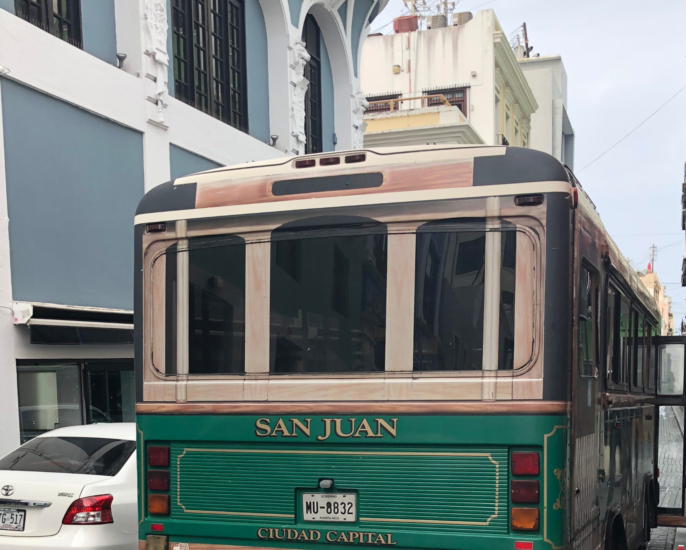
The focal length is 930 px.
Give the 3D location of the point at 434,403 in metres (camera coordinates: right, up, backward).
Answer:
(0.48, -0.67, -4.85)

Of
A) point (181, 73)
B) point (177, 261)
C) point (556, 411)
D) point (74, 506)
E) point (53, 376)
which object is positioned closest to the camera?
point (556, 411)

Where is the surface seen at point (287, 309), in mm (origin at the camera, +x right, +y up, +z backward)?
(-311, -196, -5251)

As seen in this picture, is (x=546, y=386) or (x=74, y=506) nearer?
(x=546, y=386)

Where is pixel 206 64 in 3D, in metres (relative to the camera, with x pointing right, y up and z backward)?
(-2.44, 3.77, -16.54)

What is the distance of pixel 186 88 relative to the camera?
15836 mm

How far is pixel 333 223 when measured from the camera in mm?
5214

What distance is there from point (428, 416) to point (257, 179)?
1.71 meters

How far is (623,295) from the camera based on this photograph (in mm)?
6924

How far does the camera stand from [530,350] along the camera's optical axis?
15.6ft

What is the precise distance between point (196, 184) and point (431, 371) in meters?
1.84

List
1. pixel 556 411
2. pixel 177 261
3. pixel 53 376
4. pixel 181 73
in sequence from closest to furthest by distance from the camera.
1. pixel 556 411
2. pixel 177 261
3. pixel 53 376
4. pixel 181 73

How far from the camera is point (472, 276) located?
16.1 feet

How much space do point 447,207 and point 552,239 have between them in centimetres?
59

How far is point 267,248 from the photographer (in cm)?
533

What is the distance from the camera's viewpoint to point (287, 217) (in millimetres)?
5315

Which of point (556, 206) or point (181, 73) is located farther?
point (181, 73)

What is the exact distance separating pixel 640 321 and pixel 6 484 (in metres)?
5.46

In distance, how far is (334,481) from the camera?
504 cm

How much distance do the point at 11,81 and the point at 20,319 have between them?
9.46 feet

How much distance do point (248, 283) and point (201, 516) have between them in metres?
1.37

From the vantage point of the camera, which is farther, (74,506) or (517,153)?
(74,506)

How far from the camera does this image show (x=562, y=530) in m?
4.67
